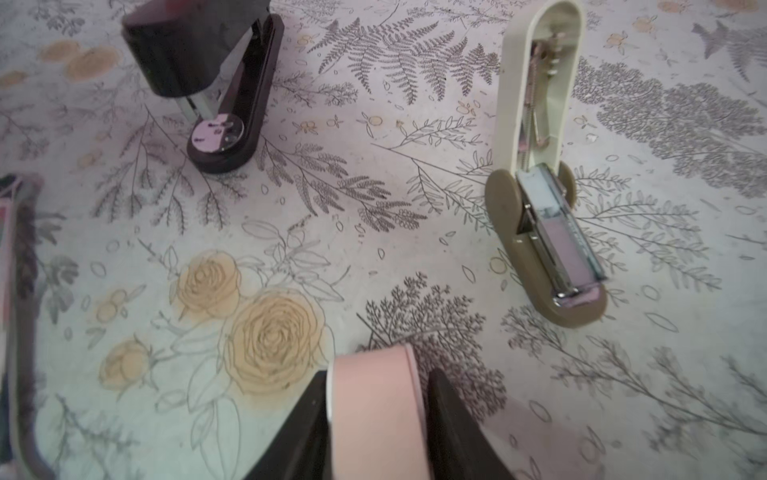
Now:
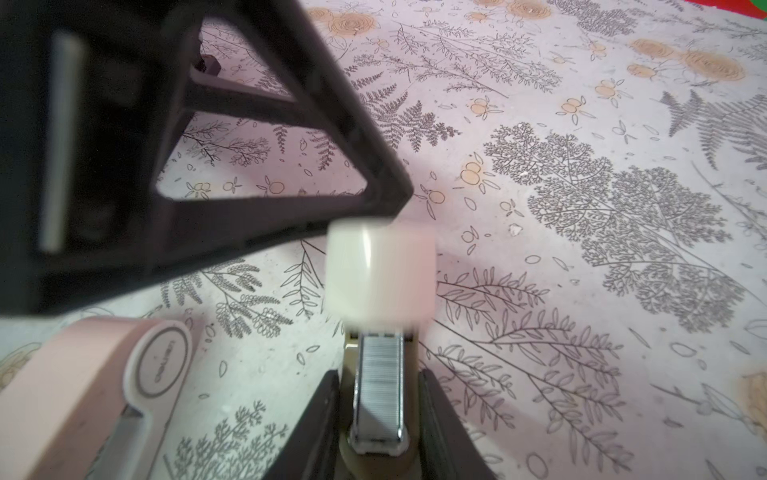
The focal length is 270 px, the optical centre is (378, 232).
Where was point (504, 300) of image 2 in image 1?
[597, 188]
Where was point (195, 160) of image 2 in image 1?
[292, 104]
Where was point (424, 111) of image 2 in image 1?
[487, 51]
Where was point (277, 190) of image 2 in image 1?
[376, 123]
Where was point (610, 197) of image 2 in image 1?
[665, 108]
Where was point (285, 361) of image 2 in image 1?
[431, 244]
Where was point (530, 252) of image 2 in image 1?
[609, 153]
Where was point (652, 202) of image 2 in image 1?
[701, 109]
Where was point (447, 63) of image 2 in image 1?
[495, 10]
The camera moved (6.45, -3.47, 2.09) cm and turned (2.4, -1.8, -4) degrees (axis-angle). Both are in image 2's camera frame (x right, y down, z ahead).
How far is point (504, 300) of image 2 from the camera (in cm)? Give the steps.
Same point in image 1: (597, 188)
Lens distortion: small
Corrected for the turn = (597, 188) rotated by (-2.4, 1.8, 4) degrees = (613, 214)
Shift in x = 613 - 504 = 109 px
Pixels from centre = 613 - 378 = 235 px
Depth = (focal length · move right - pixels from centre · move ahead) / shift = (270 · 6.45 - 235 · 2.09) / 109 = (1741.5 - 491.15) / 109 = 1250.35 / 109 = 11.5 cm
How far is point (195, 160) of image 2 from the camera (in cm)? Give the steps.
Same point in image 1: (292, 104)
Lens distortion: small
Corrected for the turn = (292, 104) rotated by (-2.4, 1.8, 4) degrees = (311, 113)
Shift in x = 311 - 195 = 116 px
Pixels from centre = 311 - 378 = -67 px
Depth = (focal length · move right - pixels from centre · move ahead) / shift = (270 · 6.45 - (-67) · 2.09) / 116 = (1741.5 - (-140.03)) / 116 = 1881.53 / 116 = 16.2 cm
